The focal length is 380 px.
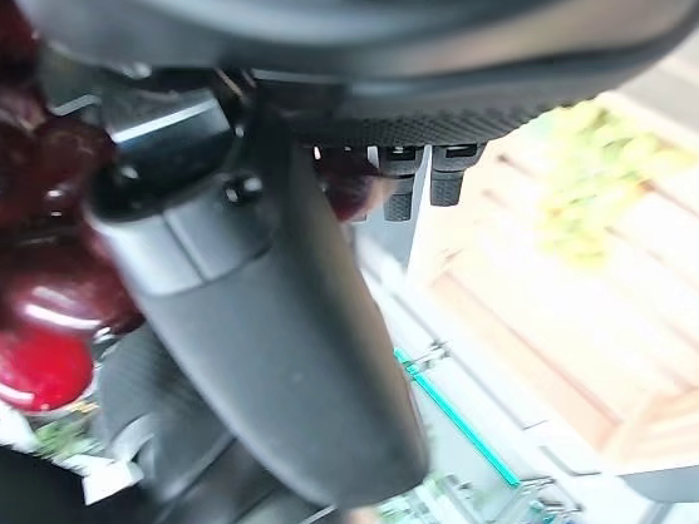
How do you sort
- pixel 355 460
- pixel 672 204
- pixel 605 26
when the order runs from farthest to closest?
1. pixel 672 204
2. pixel 355 460
3. pixel 605 26

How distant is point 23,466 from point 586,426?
52.0cm

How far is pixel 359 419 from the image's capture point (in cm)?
6.3

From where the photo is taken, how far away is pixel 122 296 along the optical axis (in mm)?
96

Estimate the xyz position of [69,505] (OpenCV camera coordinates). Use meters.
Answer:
(-0.069, 0.060, 0.093)

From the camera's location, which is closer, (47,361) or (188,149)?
(188,149)

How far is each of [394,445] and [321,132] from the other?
0.062m

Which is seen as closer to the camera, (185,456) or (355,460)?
(355,460)

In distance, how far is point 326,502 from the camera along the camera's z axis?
7.0 centimetres

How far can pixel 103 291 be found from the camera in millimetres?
92

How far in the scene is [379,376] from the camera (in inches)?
2.56

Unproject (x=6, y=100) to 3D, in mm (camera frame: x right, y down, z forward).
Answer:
(-70, -33, 76)

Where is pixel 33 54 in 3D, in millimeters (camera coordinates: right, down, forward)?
(-63, -42, 75)

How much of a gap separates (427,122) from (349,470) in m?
0.065

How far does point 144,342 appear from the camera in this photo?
113 millimetres

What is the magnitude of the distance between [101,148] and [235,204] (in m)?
0.059

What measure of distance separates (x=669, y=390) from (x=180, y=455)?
55.6cm

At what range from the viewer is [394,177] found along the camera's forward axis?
14.3 centimetres

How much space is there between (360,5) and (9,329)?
107 millimetres

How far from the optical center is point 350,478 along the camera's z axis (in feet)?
0.221

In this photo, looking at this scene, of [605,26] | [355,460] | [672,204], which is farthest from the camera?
[672,204]

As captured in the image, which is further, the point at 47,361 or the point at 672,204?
the point at 672,204

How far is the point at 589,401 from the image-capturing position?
45.9cm
